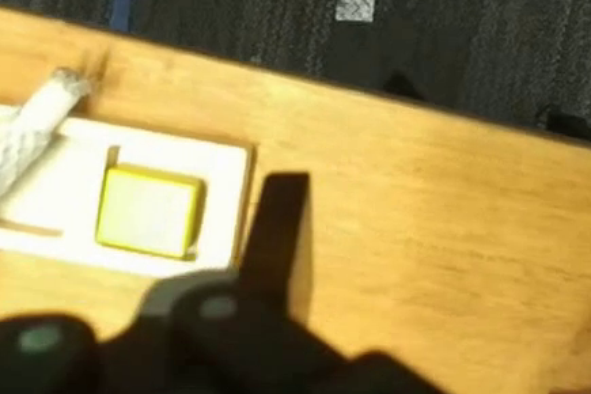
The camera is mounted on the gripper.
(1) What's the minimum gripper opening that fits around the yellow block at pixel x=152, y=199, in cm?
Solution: 3.6cm
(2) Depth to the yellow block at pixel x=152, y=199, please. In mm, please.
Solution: 367mm
